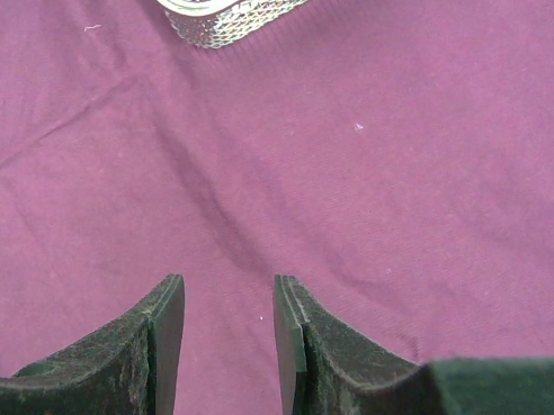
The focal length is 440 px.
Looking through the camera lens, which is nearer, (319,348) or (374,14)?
(319,348)

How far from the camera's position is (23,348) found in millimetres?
261

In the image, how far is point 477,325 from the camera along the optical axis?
0.27 meters

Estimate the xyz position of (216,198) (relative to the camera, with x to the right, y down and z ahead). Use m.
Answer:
(-0.037, -0.005, 0.270)

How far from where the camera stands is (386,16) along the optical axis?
0.28 m

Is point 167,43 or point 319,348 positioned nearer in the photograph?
point 319,348

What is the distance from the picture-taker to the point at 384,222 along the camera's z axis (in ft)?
0.90

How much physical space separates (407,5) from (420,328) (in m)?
0.20

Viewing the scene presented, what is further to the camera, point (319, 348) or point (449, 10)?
point (449, 10)

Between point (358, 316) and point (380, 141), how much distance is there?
0.11 metres

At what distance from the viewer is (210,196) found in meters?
0.27

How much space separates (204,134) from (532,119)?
0.656ft

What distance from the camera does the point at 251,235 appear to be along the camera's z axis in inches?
10.61

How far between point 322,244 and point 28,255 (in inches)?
7.17

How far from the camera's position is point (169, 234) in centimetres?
26.8

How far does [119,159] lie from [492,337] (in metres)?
0.25

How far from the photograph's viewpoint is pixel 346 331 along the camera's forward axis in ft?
0.31

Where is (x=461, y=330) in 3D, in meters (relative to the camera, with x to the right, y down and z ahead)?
(0.112, 0.075, 0.273)

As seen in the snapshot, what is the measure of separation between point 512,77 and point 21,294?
1.085ft

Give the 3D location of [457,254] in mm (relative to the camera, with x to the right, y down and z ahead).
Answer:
(110, 29, 275)

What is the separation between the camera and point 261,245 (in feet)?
0.88
